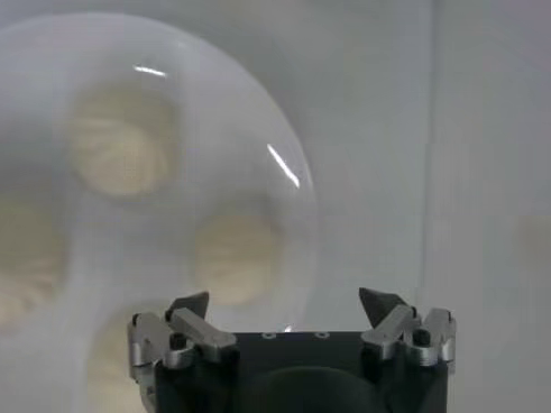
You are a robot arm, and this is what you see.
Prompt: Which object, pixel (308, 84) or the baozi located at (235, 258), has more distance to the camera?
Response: Pixel (308, 84).

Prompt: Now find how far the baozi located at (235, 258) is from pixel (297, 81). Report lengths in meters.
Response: Approximately 0.190 m.

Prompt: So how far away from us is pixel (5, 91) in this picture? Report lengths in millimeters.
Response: Approximately 234 mm.

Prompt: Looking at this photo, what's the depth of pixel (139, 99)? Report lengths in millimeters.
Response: Approximately 287 mm.

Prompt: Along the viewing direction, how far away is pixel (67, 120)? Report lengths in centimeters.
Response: Approximately 26.1 cm.

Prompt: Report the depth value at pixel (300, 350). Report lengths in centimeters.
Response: Approximately 15.1 cm.

